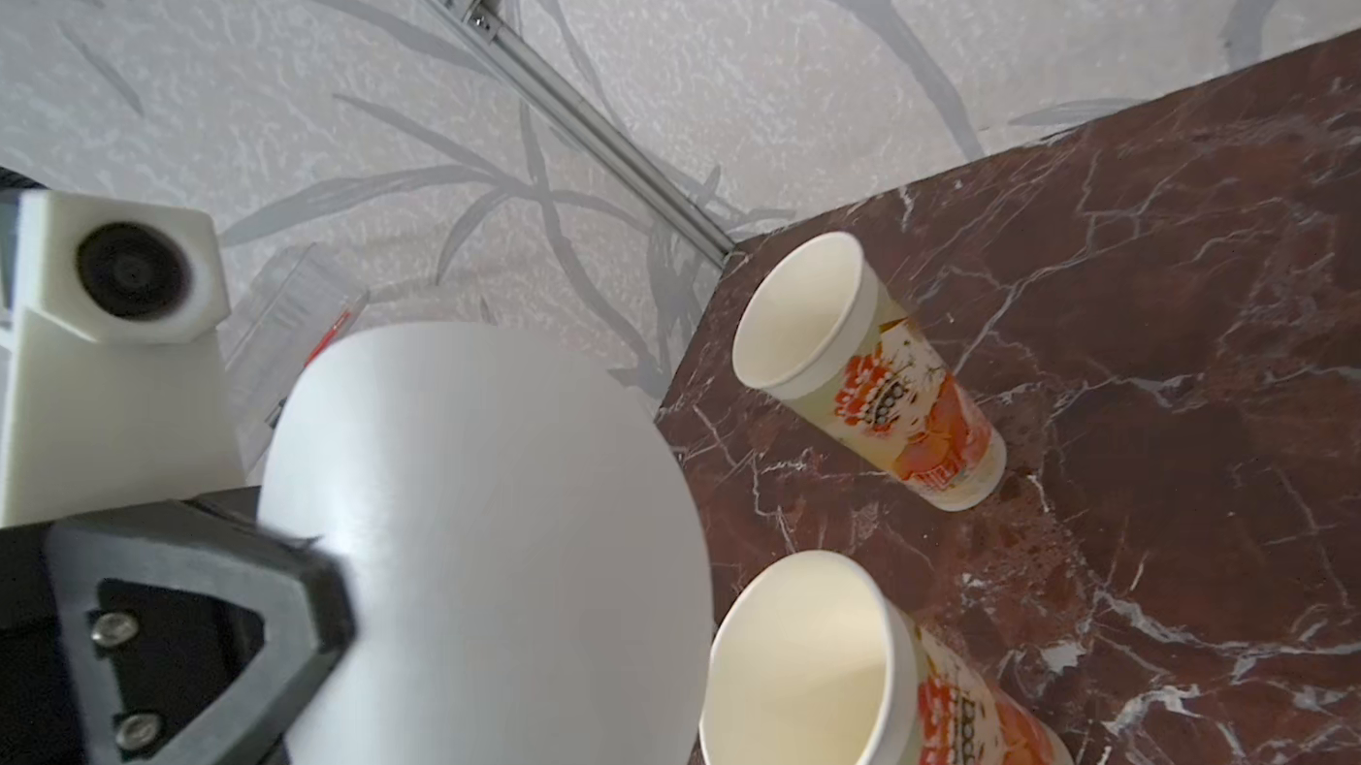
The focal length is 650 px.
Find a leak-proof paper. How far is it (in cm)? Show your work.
Pixel: (491, 619)
Opposite edges: (341, 663), (712, 616)
Size in pixels = √((712 - 341)² + (663 - 616)²) = 374 px
Actual size ≈ 7.1 cm
Depth = focal length · actual size / size in pixels = 650 · 7.1 / 374 = 12.3 cm
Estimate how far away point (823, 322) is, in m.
0.358
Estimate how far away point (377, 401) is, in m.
0.120
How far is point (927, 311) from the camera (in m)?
0.527
